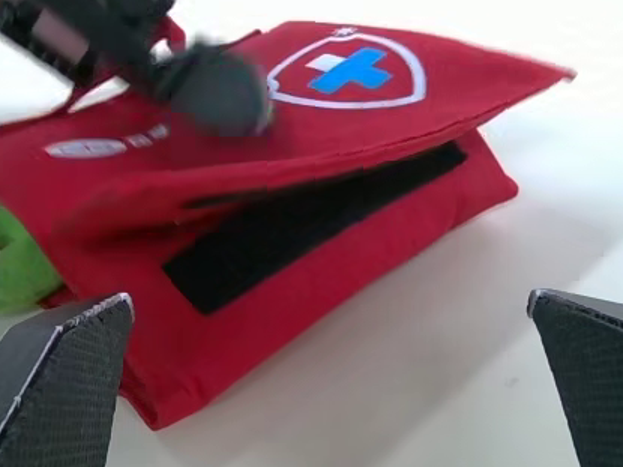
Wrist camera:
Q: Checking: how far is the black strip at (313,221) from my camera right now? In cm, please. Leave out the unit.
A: 20.5
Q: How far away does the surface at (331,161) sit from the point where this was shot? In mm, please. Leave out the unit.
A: 180
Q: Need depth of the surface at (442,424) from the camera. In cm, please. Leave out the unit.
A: 16.9
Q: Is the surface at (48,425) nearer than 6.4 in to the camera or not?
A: Yes
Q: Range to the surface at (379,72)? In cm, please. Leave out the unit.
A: 23.4
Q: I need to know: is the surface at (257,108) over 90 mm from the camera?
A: Yes
